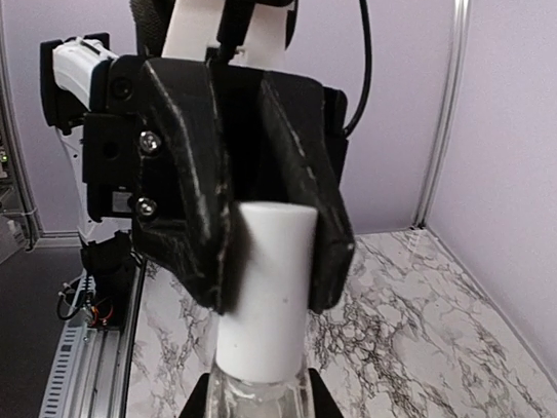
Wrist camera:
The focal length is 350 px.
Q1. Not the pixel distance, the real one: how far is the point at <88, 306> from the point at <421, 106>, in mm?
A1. 855mm

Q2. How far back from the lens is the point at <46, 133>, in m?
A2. 0.640m

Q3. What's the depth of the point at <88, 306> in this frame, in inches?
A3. 21.7in

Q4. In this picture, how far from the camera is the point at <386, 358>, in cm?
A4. 53.2cm

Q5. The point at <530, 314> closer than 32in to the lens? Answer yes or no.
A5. Yes

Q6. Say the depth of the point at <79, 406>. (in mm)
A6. 398mm

